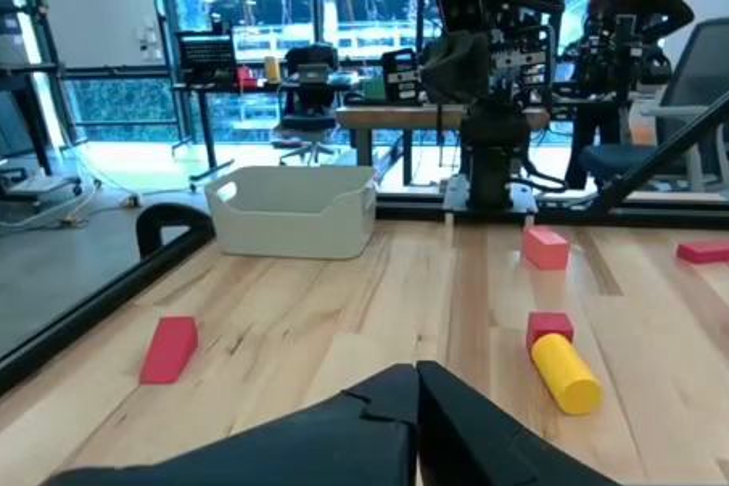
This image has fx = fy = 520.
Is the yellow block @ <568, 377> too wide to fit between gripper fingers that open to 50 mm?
No.
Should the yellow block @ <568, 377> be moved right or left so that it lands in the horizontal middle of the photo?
Left.
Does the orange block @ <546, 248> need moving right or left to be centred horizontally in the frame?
Left.
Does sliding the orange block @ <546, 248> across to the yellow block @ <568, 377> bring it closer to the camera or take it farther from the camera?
Closer.
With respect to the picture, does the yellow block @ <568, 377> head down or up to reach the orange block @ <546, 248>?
Up.
